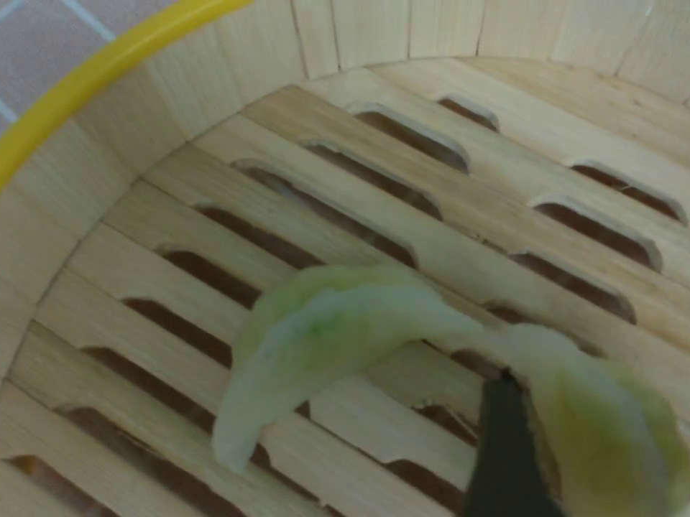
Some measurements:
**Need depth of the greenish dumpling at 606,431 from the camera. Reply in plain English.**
The distance between the lens and the greenish dumpling at 606,431 is 12.3 cm.

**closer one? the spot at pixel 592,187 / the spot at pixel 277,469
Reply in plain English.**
Between the spot at pixel 592,187 and the spot at pixel 277,469, the lens is nearest to the spot at pixel 277,469.

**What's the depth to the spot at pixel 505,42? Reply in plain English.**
The scene depth at the spot at pixel 505,42 is 17.4 cm.

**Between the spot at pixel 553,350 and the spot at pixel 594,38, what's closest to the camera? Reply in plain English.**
Comparing how far the spot at pixel 553,350 and the spot at pixel 594,38 are from the camera, the nearer is the spot at pixel 553,350.

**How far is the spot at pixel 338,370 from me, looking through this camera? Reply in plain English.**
The scene depth at the spot at pixel 338,370 is 13.6 cm.

